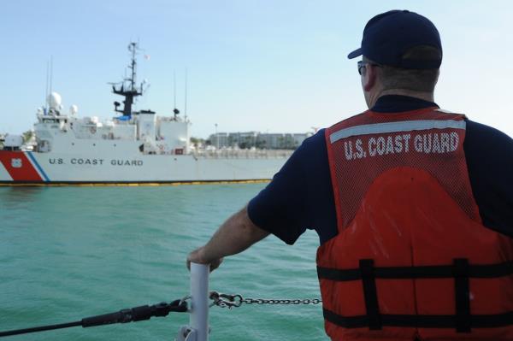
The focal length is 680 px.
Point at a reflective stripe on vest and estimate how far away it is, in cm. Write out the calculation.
Location: (394, 128)
Endpoints: (329, 135), (464, 121)
Size in the image = √((464 − 329)² + (135 − 121)²) = 136 px
True size ≈ 32.4 cm
Depth = focal length × true size / size in the image = 680 × 32.4 / 136 = 162.0 cm
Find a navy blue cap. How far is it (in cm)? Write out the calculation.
Location: (398, 39)
Endpoints: (362, 39), (439, 40)
Size in the image = √((439 − 362)² + (40 − 39)²) = 77 px
True size ≈ 18.9 cm
Depth = focal length × true size / size in the image = 680 × 18.9 / 77 = 166.9 cm
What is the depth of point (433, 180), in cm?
155.8
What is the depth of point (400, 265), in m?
1.55
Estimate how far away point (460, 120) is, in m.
1.59
